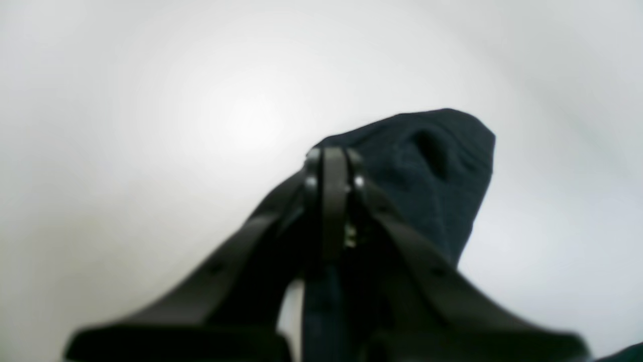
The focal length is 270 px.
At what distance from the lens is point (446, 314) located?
5.4 cm

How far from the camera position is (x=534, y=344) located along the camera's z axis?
0.134 feet

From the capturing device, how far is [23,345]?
4.10 inches
